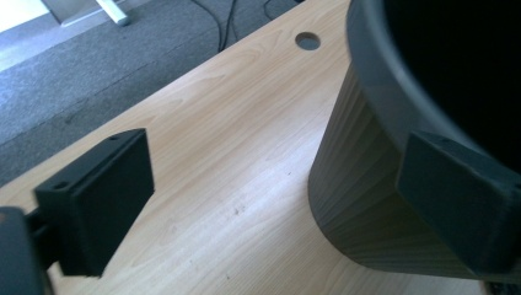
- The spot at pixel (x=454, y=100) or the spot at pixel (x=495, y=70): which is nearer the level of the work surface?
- The spot at pixel (x=454, y=100).
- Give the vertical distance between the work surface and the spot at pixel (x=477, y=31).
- About 20.7cm.
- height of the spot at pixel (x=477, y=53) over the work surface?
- About 19.3cm.
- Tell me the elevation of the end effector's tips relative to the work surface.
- About 25.7cm.
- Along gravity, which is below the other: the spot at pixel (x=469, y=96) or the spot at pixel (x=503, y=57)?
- The spot at pixel (x=469, y=96).
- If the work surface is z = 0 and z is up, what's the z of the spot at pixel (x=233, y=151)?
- About 0.0cm.
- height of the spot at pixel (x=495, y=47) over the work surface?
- About 20.1cm.
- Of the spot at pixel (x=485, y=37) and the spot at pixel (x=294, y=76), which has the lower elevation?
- The spot at pixel (x=294, y=76).
